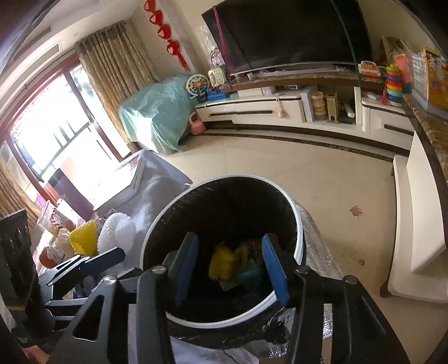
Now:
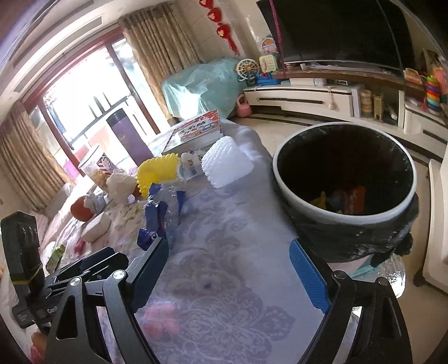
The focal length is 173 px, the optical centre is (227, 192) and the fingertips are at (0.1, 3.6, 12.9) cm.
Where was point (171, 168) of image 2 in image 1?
[91, 235]
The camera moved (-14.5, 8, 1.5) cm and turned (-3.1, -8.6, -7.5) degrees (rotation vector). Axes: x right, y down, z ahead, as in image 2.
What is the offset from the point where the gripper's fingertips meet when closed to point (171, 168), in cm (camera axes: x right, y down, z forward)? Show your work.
In image 1: (91, 235)
Lens distortion: too large to triangulate
Depth by eye ≈ 29.1 cm
Right of the camera ≈ -9.9 cm
Down from the camera ≈ -4.2 cm
From the fingertips = (right, down, depth) − fingertips = (-9.9, -4.2, 29.1) − (0.1, 3.6, 12.9) = (-10.0, -7.8, 16.2) cm
Would the fingertips close on that exact spot? no
